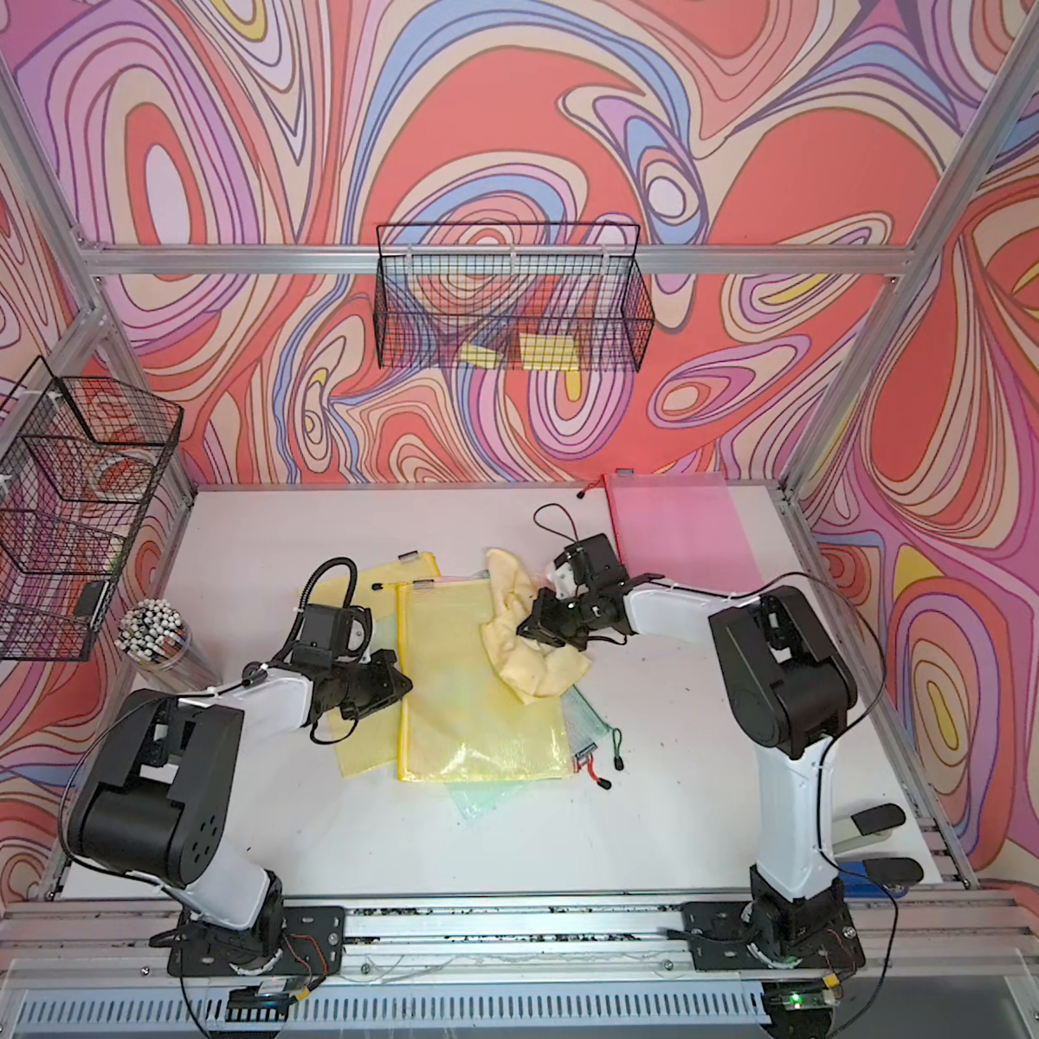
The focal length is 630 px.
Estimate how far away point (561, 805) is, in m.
0.855
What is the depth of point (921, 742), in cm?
93.4
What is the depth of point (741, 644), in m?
0.566
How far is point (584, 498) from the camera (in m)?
1.214
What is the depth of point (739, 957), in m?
0.736
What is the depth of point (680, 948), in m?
0.753
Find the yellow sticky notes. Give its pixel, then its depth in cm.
(540, 355), 84.5 cm
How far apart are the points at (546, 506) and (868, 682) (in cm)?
60.7
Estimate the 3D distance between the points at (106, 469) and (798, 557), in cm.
113.8
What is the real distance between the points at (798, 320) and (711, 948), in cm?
91.0
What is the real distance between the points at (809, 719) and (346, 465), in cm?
91.3
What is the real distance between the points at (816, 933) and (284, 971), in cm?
59.1
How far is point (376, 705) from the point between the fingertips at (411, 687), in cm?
10.0
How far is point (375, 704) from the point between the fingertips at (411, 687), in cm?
10.2
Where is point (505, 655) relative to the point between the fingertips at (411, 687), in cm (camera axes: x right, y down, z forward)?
14.0, -4.2, 3.7
